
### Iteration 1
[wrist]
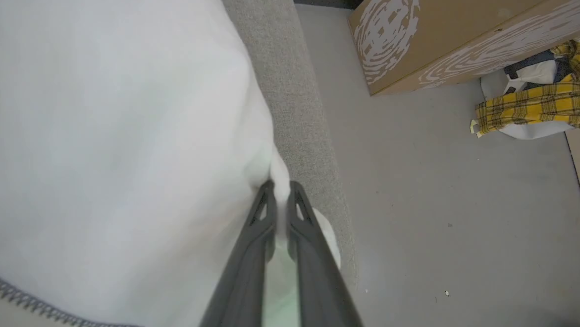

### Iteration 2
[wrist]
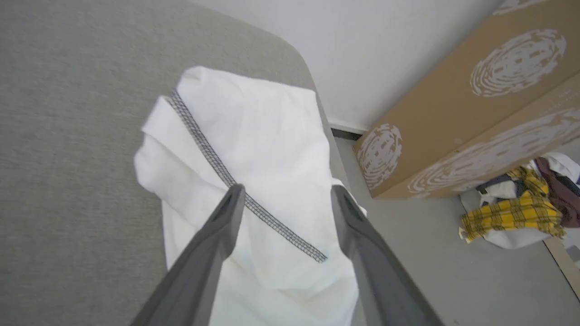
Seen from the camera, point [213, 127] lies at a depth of fourteen centimetres.
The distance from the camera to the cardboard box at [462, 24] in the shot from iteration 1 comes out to forty-five centimetres.
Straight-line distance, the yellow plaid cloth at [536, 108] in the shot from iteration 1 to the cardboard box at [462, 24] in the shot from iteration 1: forty-three centimetres.
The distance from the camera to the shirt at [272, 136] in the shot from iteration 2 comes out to eighteen centimetres.
